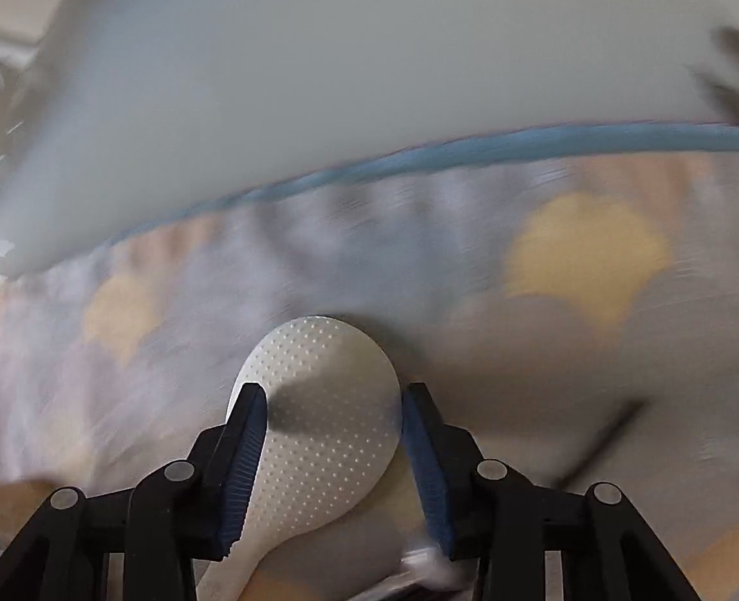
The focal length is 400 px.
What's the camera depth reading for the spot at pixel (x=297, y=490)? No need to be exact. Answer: About 12 centimetres
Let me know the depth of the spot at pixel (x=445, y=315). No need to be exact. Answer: About 13 centimetres
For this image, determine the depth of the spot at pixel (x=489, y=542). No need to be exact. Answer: About 6 centimetres
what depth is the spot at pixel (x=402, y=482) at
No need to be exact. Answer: About 12 centimetres
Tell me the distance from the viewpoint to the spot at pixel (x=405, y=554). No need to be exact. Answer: About 12 centimetres
